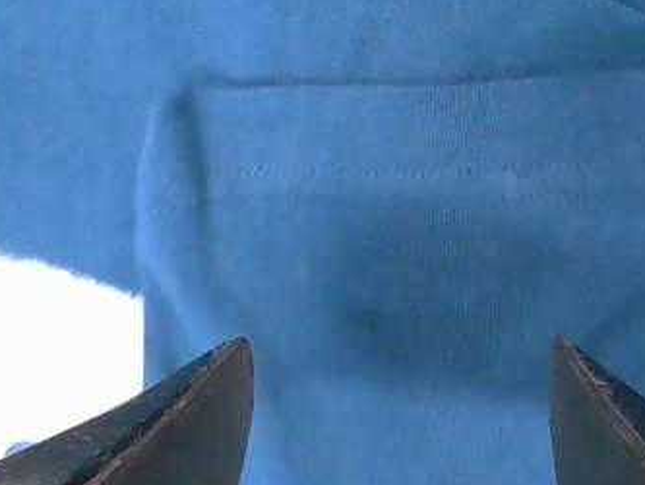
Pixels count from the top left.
camera range to the spot at (x=101, y=251) (m): 0.181
more remote of the spot at (x=105, y=460) and the spot at (x=310, y=109): spot at (x=310, y=109)
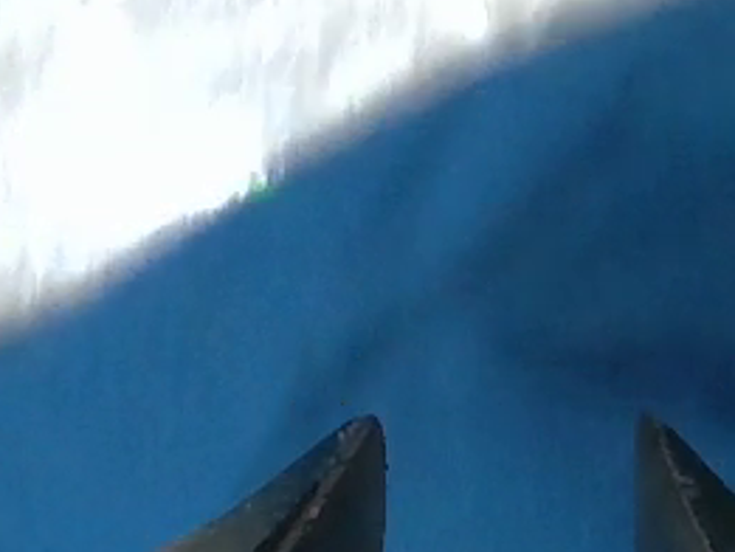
camera range to the spot at (x=685, y=204) (m): 0.159
more remote of the spot at (x=212, y=536) and the spot at (x=511, y=508): spot at (x=511, y=508)
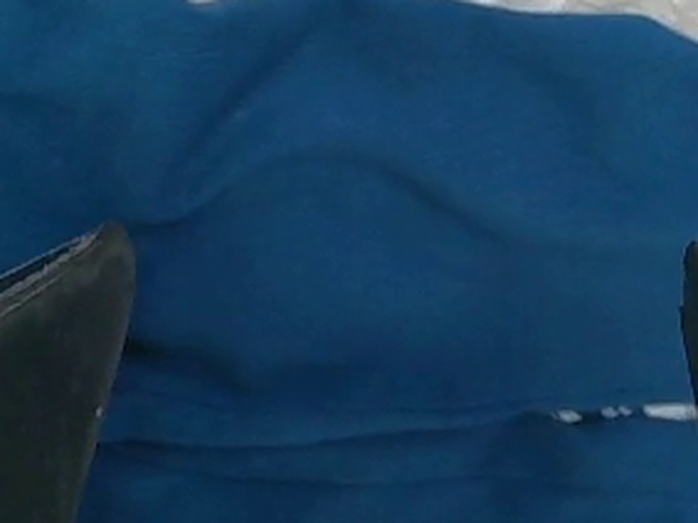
camera range to the spot at (x=109, y=425) (m): 0.184
more remote of the spot at (x=635, y=378) and the spot at (x=252, y=230): spot at (x=635, y=378)
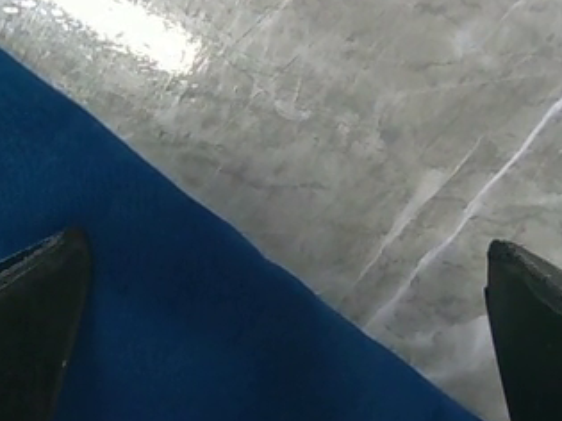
camera range to the spot at (x=198, y=29) (m): 0.165
more remote of the spot at (x=473, y=400) and the spot at (x=95, y=325): spot at (x=473, y=400)
